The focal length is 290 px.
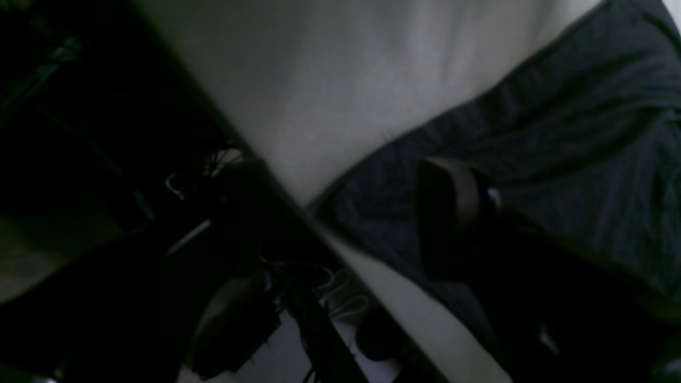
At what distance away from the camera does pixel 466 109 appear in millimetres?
221

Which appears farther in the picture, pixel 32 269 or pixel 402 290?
pixel 32 269

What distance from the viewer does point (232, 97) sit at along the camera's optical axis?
0.161 m

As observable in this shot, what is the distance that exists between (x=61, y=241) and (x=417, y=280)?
92.2cm

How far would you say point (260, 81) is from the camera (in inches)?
6.49

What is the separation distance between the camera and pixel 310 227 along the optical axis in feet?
0.627

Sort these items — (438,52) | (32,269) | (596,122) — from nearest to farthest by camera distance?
1. (438,52)
2. (596,122)
3. (32,269)

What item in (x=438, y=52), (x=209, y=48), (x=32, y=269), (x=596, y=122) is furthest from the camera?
(x=32, y=269)

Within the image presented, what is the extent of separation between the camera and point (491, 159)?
0.761 feet

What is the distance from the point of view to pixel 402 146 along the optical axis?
0.204 m

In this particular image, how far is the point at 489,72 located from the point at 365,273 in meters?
0.181

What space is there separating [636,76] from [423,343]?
13.54 inches

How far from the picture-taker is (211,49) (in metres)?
0.153

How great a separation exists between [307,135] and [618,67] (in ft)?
1.061

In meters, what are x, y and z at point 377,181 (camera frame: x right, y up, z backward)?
(0.021, 0.009, -0.199)

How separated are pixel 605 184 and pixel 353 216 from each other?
0.905 ft

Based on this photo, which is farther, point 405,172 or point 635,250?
point 635,250

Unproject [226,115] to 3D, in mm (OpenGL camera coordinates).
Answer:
(-67, 44, -161)

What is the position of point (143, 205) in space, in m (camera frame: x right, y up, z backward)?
(-0.542, -0.030, -0.768)

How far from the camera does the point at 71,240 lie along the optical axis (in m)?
0.725

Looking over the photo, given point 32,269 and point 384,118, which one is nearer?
point 384,118

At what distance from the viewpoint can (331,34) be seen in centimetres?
17.6

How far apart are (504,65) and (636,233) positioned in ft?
0.862
